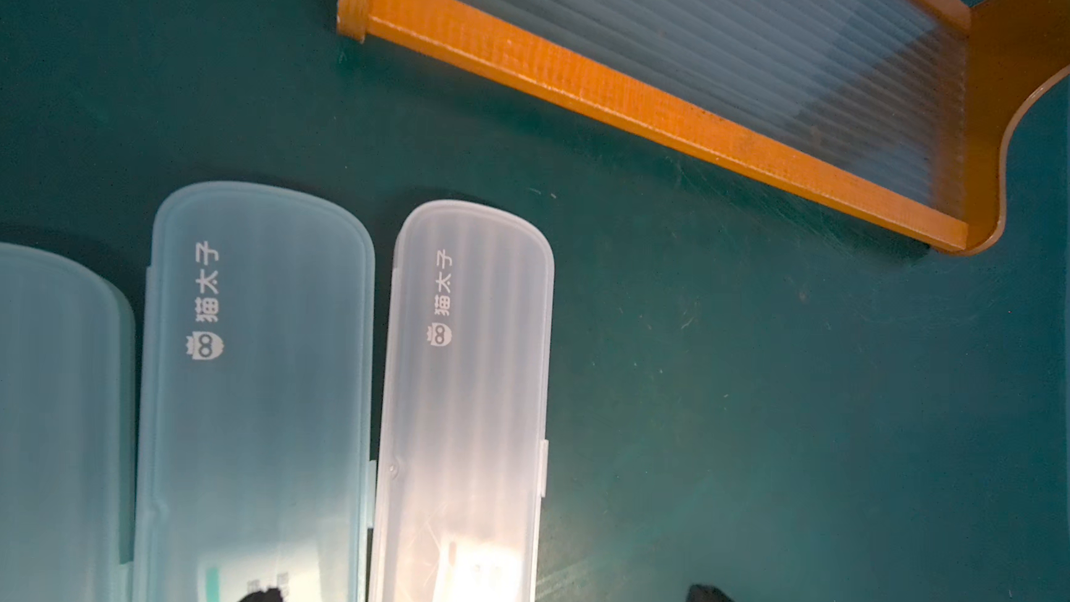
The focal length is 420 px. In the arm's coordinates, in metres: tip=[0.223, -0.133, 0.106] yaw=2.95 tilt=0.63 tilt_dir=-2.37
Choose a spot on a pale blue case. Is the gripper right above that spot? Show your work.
Pale blue case: at (253, 502)
Where the gripper would land: (411, 488)
Offset right in the image ≈ -0.056 m
Offset up in the image ≈ 0.002 m
Image right, in the arm's axes = (cos(yaw), sin(yaw)) = (cos(2.95), sin(2.95)) = (-0.982, 0.190)
Image up, in the arm's axes = (-sin(yaw), cos(yaw)) = (-0.190, -0.982)
Move = offset right * image right + offset up * image up = -0.056 * (-0.982, 0.190) + 0.002 * (-0.190, -0.982) = (0.055, -0.013) m
New position = tip + move = (0.223, -0.133) + (0.055, -0.013) = (0.278, -0.146) m
Length of the move = sqrt(0.055^2 + (-0.013)^2) = 0.057 m
Lined up (within 0.02 m)? 0.057 >= 0.02, so no
